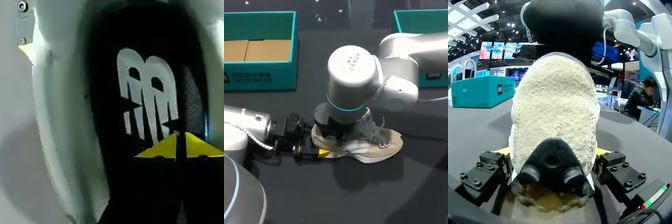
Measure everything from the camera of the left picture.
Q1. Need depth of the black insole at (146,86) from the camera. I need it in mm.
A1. Depth: 106 millimeters.

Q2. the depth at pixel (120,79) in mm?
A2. 107 millimeters.

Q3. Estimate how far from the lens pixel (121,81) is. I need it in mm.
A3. Estimated at 107 millimeters.

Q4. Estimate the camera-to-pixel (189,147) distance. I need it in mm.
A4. Depth: 97 millimeters.

